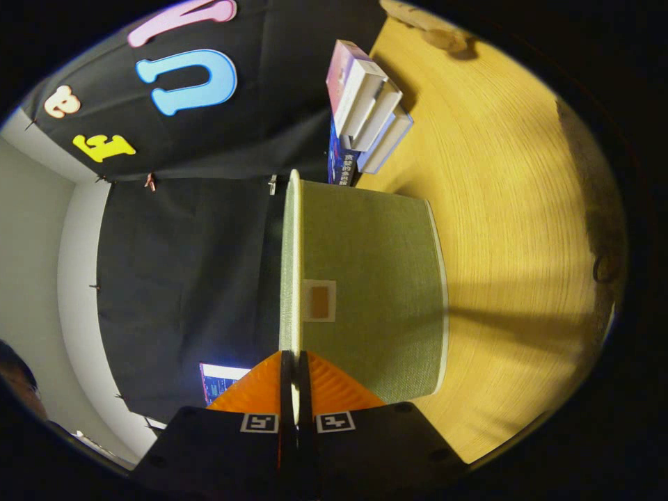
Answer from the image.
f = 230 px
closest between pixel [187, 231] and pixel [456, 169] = Pixel [456, 169].
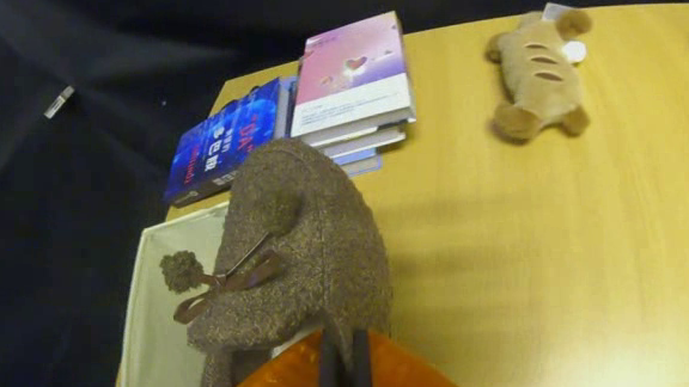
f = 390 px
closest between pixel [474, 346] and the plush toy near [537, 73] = Pixel [474, 346].
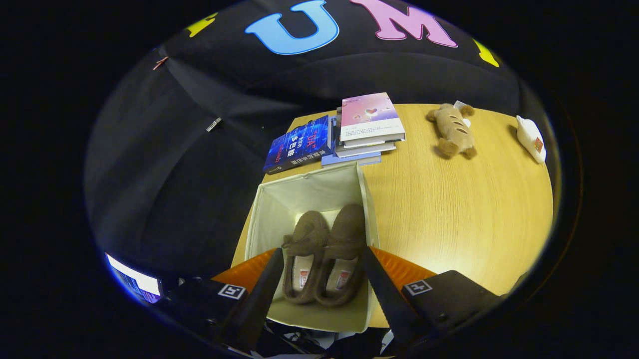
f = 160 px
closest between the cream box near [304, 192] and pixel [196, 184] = The cream box near [304, 192].
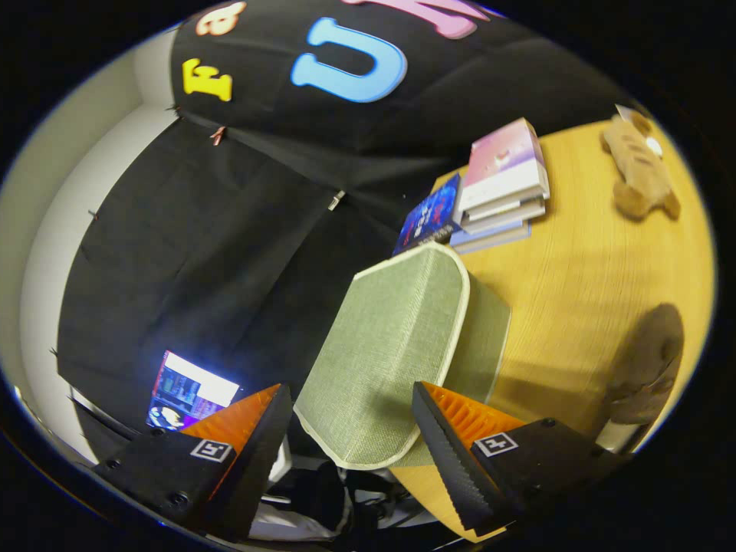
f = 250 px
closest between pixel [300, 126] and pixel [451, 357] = Pixel [451, 357].
